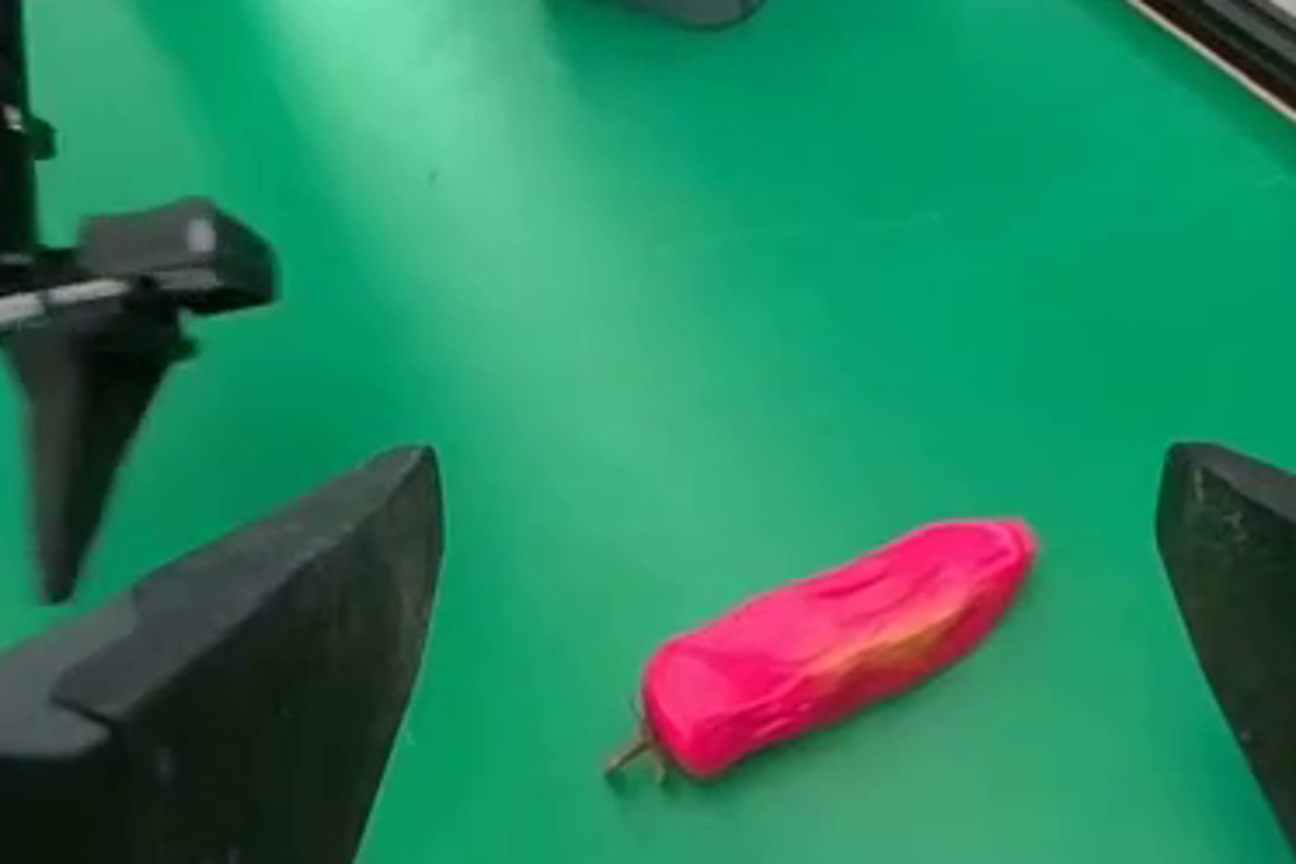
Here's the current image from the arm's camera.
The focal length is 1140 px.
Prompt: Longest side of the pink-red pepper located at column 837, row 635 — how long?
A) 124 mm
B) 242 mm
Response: A)

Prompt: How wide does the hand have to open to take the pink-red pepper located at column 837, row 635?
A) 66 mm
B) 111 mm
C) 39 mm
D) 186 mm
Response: C)

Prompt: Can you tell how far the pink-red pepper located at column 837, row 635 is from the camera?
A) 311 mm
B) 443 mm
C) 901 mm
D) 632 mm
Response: A)

